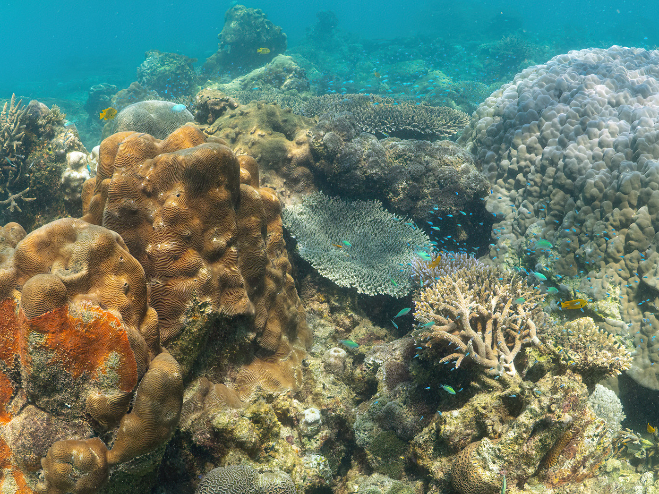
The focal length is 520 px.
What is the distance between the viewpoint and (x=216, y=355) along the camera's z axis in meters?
4.79

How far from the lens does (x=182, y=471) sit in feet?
14.3

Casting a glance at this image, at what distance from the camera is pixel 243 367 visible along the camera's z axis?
5012 mm

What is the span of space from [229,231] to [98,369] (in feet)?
5.13

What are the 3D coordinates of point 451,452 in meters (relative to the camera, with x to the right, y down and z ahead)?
(1.01, 1.70, 4.09)

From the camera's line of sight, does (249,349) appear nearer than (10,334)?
No

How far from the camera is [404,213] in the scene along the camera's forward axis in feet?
24.6

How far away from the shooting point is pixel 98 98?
84.2 feet

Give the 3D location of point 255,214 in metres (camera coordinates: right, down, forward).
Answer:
(-0.67, -0.28, 5.10)

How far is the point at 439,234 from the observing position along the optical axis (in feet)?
25.0

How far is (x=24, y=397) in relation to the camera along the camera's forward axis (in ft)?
12.2

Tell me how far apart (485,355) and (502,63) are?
82.3 ft

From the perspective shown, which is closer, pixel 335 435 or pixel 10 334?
pixel 10 334

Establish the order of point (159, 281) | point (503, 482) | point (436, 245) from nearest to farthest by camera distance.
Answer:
point (503, 482) → point (159, 281) → point (436, 245)

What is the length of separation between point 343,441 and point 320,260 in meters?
2.32

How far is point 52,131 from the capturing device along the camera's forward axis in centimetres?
822

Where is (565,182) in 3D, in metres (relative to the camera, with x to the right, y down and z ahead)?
(3.34, -0.89, 7.15)

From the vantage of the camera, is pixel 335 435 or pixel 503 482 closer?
pixel 503 482

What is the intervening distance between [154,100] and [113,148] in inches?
173

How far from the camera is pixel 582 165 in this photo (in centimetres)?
709

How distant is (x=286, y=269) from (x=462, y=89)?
673 inches

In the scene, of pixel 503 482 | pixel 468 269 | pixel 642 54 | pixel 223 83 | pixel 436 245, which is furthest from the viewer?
pixel 223 83

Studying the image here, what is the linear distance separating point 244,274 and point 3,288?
1.83 meters
